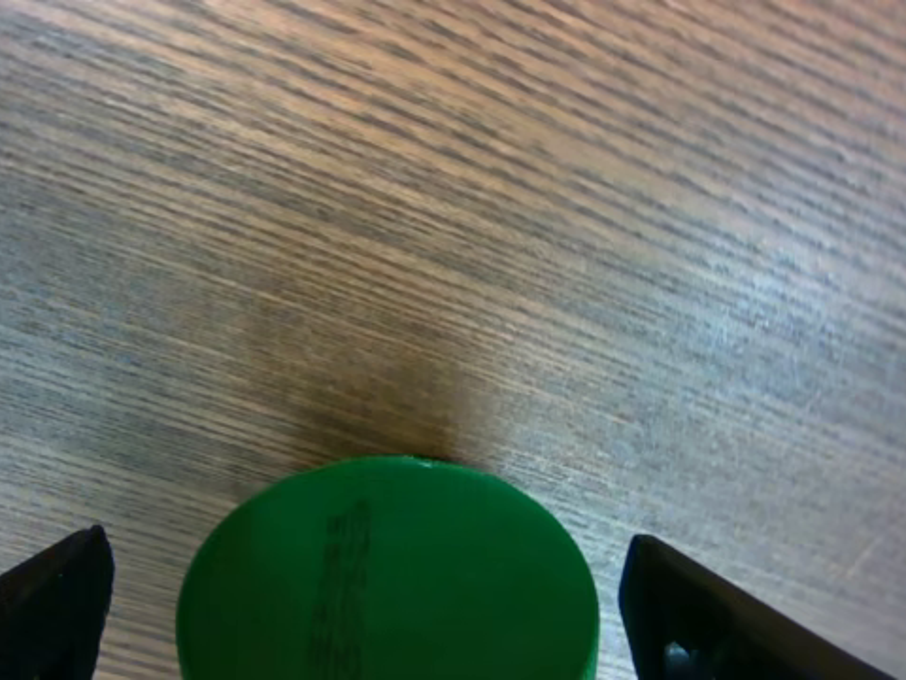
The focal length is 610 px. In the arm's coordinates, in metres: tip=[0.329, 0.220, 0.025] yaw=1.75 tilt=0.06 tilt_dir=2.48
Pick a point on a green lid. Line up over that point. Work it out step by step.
Green lid: pixel (391, 573)
Where the gripper would land: (364, 563)
Offset right in the image ≈ 0.004 m
Offset up in the image ≈ -0.002 m
Image right, in the arm's axes = (cos(yaw), sin(yaw)) = (cos(1.75), sin(1.75)) = (-0.178, 0.984)
Image up, in the arm's axes = (-sin(yaw), cos(yaw)) = (-0.984, -0.178)
Move = offset right × image right + offset up × image up = 0.004 × (-0.178, 0.984) + (-0.002) × (-0.984, -0.178) = (0.001, 0.004) m
New position = tip + move = (0.329, 0.220) + (0.001, 0.004) = (0.330, 0.224) m
Length of the move = √(0.001² + 0.004²) = 0.004 m
Lined up to begin with (within 0.02 m)? 0.004 < 0.02, so yes
